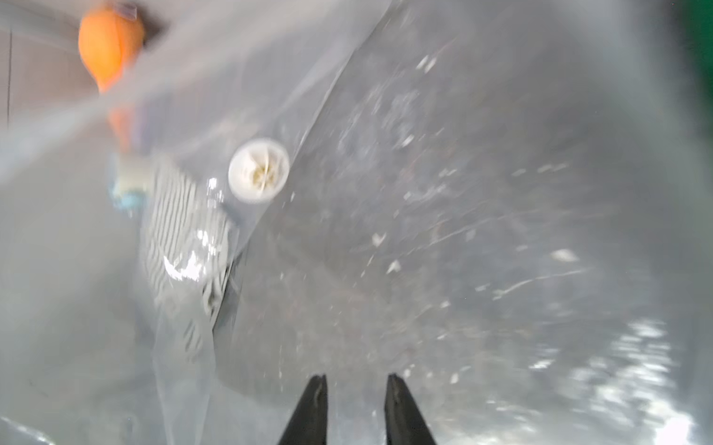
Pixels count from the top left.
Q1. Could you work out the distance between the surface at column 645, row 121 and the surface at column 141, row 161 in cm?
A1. Approximately 64.2 centimeters

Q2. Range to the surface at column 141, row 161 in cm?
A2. Approximately 54.3 centimeters

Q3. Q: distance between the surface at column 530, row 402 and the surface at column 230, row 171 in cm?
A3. Approximately 37.2 centimeters

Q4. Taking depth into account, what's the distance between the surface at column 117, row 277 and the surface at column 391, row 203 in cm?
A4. Approximately 67.4 centimeters

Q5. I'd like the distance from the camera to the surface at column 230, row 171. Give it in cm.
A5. Approximately 40.1 centimeters

